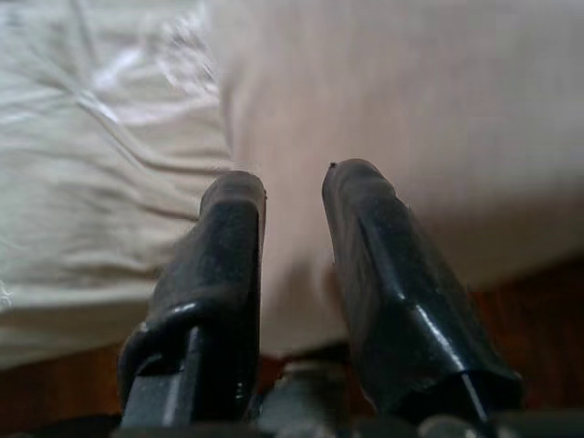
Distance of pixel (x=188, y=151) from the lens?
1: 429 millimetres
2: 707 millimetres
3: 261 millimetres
3: 261 millimetres
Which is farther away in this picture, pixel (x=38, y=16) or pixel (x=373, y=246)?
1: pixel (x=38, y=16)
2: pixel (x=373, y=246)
1: pixel (x=38, y=16)
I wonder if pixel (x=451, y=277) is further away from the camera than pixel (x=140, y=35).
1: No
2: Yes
1: No
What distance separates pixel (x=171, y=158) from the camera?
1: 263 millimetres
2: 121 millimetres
1: 263 millimetres
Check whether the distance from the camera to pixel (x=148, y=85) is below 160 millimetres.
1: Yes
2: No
2: No
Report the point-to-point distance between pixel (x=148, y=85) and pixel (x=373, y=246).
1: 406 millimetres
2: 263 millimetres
2: 263 millimetres
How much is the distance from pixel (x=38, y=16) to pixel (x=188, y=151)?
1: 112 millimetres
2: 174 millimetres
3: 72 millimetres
2: 174 millimetres
